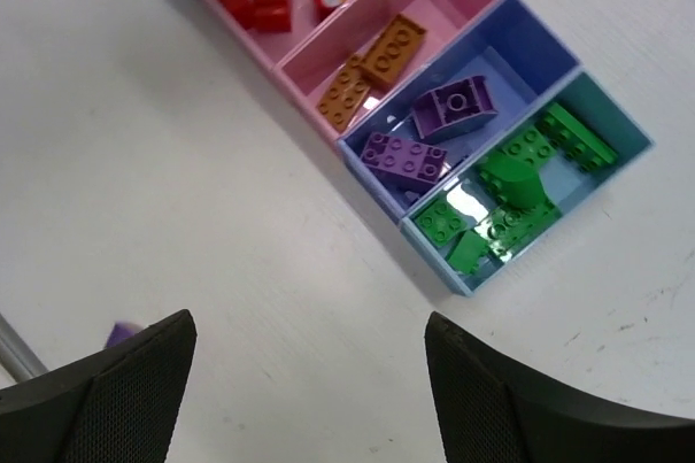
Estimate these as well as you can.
- Where is the purple lego seen at (410,166) vertically in the frame compared to the red lego seen at (272,16), up or down?
A) up
B) down
- B
- Which side of the image would the purple lego seen at (410,166) move toward on its way to the pink container seen at (302,58), the left or the right?
A) right
B) left
- B
- Considering only the image, should the red lego seen at (272,16) be slid left or right to align with the gripper?
A) left
B) right
- B
- To put the purple lego seen at (410,166) at the pink container seen at (302,58), which way in the frame must it move? Select up or down.
A) up
B) down
- A
